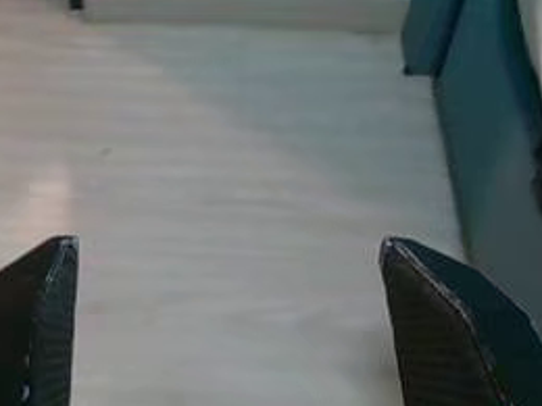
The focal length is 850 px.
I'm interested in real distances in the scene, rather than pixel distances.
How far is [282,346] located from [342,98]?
0.337 metres

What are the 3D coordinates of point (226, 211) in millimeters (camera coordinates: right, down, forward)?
(-51, 10, 941)

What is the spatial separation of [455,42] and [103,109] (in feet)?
1.327

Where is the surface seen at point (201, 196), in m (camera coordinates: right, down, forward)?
(-0.079, -0.006, 0.948)

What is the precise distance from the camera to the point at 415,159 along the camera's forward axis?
1.014 meters

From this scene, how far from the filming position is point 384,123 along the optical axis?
40.91 inches

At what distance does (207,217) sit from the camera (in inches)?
36.73

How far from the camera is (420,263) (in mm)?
105

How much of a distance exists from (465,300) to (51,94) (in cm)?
96.7

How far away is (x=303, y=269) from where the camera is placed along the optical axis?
0.914 metres

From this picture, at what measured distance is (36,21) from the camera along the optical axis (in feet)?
3.529

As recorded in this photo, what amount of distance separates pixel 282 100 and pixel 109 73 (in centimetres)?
21.5

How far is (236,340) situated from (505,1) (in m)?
0.418

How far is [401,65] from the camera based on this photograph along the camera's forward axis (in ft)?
3.593

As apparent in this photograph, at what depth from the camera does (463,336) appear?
0.295 feet

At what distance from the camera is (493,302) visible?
0.095 metres

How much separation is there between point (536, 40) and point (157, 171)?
42.4 centimetres

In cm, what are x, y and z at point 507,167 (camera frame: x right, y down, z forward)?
(20.9, -3.2, 80.2)
